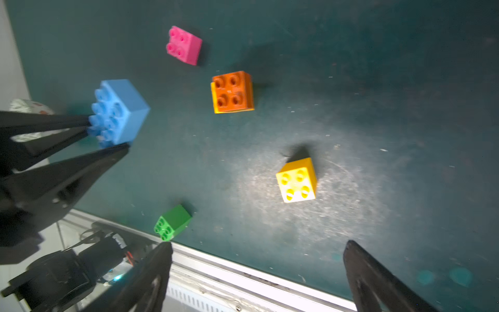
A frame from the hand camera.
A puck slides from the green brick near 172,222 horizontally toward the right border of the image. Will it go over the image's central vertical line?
Yes.
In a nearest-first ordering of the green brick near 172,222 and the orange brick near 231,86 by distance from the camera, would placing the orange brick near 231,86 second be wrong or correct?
Wrong.
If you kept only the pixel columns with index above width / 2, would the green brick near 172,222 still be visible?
No.
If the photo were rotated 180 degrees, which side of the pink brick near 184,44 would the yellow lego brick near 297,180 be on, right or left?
Left.
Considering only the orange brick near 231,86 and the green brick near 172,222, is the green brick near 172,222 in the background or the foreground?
The background.
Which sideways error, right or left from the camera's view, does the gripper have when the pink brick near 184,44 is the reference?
Right.
